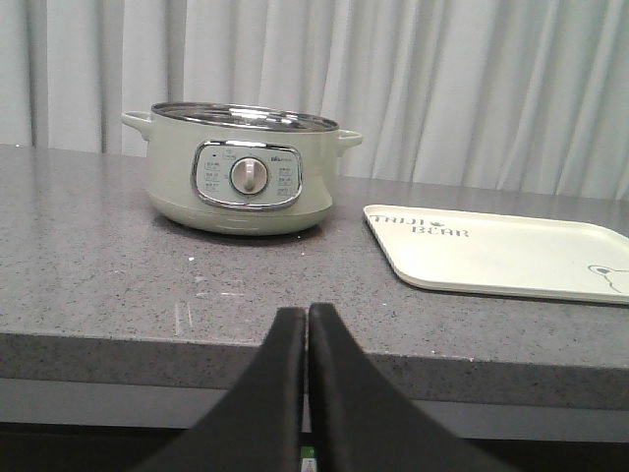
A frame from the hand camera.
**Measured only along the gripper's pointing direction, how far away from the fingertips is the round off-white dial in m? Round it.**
0.39

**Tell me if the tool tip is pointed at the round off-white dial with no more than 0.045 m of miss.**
Nope

